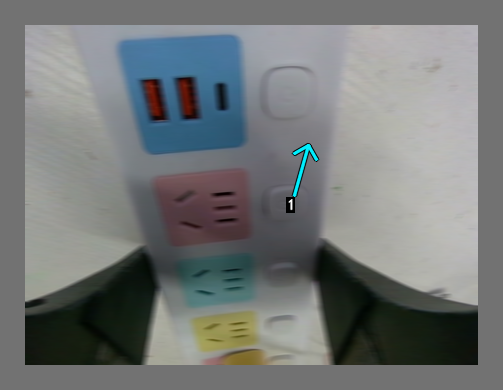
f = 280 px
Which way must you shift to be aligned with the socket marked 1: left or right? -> right
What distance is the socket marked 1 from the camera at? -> about 97 millimetres
